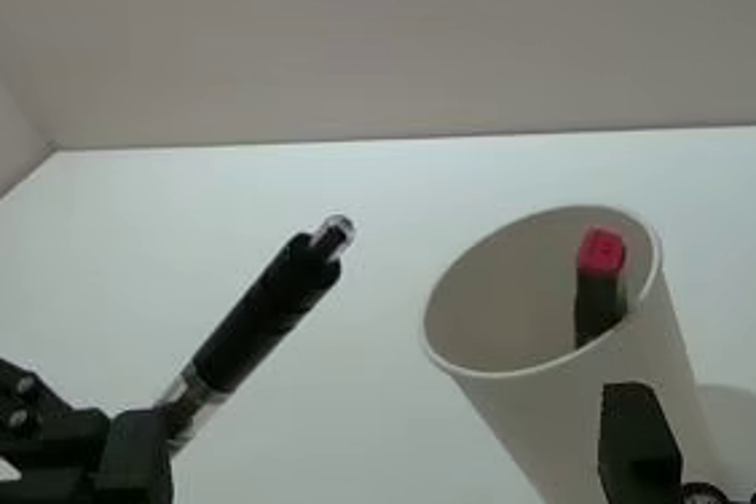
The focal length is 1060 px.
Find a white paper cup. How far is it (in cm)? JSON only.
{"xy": [499, 317], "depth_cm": 40.8}
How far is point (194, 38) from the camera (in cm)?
81.6
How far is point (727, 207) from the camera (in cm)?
53.7
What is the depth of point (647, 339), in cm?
33.6
